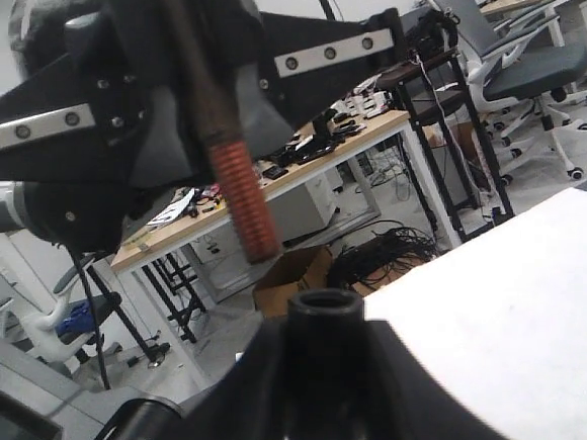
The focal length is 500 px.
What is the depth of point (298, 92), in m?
0.186
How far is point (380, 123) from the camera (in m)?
1.836
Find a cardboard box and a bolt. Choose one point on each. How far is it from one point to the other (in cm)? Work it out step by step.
Cardboard box: pixel (300, 270), depth ≈ 223.0 cm
Bolt: pixel (23, 132), depth ≈ 16.4 cm
Gap in the image plane ≈ 26.1 cm
Depth gap = 223.0 - 16.4 = 206.6 cm
Distance = sqrt(gap in the image plane^2 + depth gap^2) = sqrt(26.1^2 + 206.6^2) = 208.2 cm
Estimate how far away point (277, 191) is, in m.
1.775
